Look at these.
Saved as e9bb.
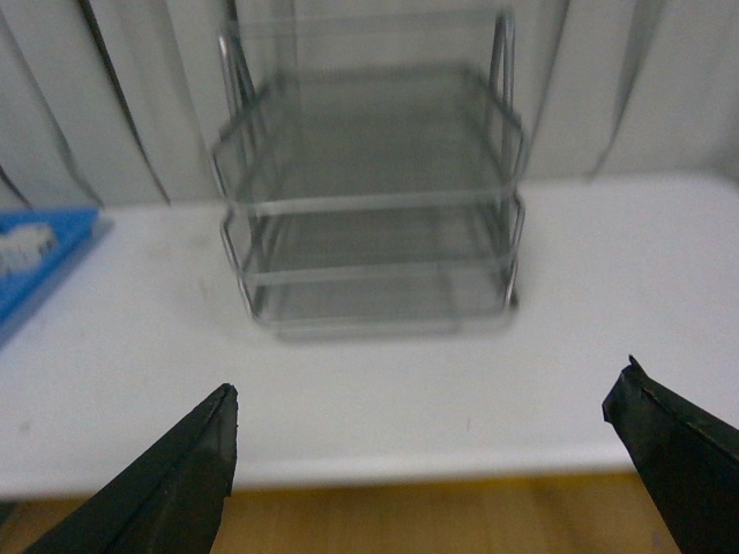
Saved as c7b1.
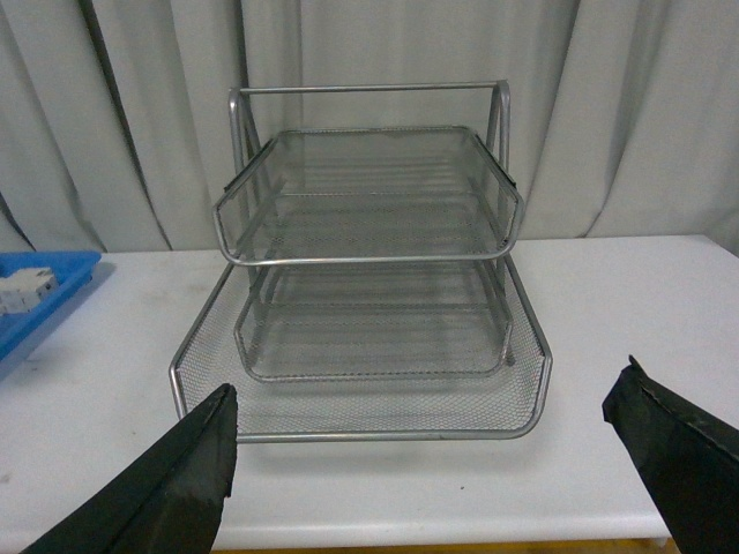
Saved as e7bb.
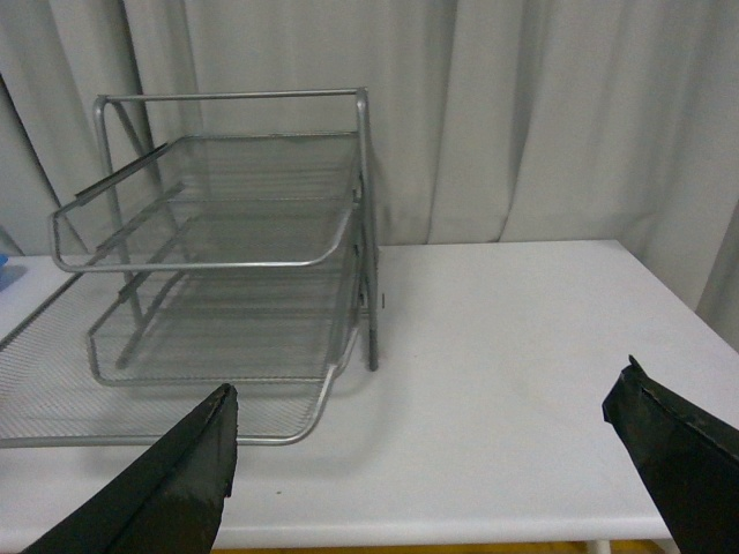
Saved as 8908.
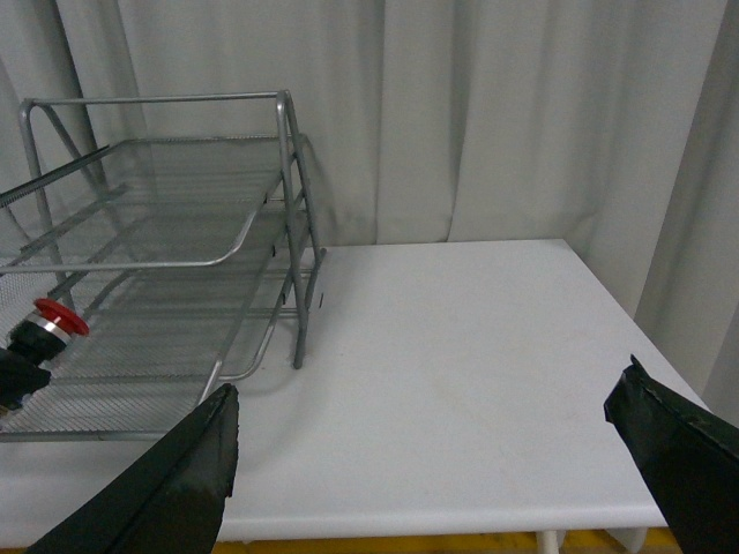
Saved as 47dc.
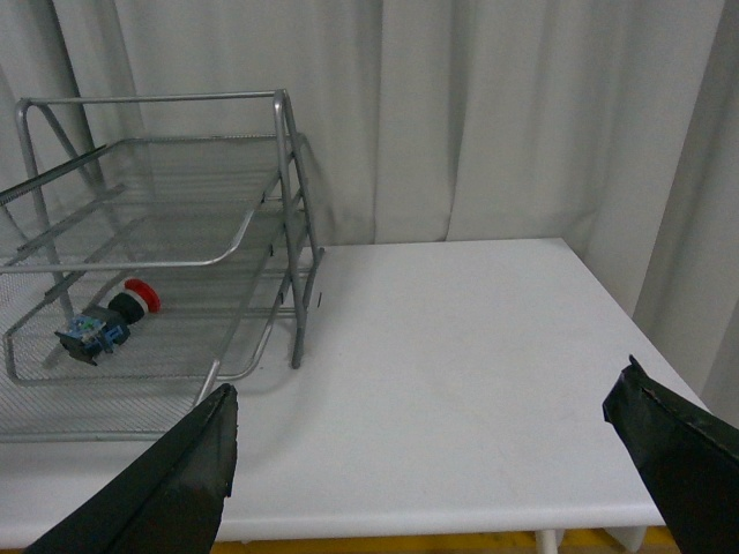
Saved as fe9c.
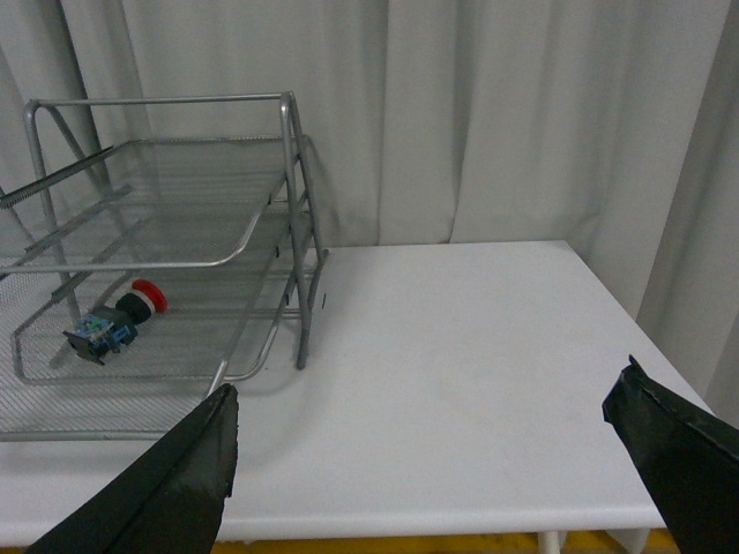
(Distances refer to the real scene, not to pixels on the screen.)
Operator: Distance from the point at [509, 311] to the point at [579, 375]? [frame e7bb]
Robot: Around 12.7 centimetres.
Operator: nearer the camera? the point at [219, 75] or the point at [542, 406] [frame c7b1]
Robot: Closer: the point at [542, 406]
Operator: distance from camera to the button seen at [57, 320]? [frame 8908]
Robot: Close to 34.7 centimetres.
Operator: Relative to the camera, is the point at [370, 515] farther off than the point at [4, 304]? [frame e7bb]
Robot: No
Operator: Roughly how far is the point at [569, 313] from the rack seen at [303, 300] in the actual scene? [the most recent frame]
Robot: It comes to 33.2 centimetres.
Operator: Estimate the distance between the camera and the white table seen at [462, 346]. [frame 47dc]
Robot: Estimated at 52.6 centimetres.
